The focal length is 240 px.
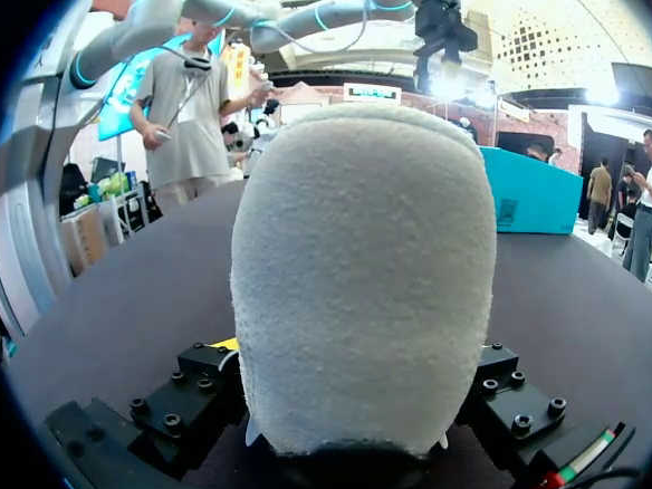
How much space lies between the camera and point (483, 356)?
0.06m

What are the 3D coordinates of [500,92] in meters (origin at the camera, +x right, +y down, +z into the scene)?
(4.208, -3.882, 3.695)

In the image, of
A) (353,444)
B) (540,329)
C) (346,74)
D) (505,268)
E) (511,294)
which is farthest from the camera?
(346,74)

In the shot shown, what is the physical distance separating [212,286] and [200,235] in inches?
6.31

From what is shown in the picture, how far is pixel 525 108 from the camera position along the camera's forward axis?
3.50 meters

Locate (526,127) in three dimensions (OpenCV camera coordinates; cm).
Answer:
(479.3, -293.8, 363.2)

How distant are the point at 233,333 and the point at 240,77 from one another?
5571mm

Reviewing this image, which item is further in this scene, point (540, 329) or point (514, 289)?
point (514, 289)

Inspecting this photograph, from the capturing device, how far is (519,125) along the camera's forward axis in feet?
12.30

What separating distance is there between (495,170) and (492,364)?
1.115 ft

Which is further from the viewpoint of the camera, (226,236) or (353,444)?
(226,236)

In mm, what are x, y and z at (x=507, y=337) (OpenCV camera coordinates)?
(133, 70, 126)

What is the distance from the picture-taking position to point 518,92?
3289mm

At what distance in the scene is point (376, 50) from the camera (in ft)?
14.85

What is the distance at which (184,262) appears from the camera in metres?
0.24

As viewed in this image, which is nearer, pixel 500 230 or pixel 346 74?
pixel 500 230

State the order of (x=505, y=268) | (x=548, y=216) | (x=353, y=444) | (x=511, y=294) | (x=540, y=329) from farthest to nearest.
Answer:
(x=548, y=216), (x=505, y=268), (x=511, y=294), (x=540, y=329), (x=353, y=444)

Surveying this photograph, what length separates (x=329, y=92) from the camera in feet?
18.84

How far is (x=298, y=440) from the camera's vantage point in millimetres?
44

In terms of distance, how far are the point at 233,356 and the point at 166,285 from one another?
184mm

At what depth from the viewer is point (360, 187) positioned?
44mm

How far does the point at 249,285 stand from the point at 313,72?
740.9 cm

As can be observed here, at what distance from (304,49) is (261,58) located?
122.0 centimetres
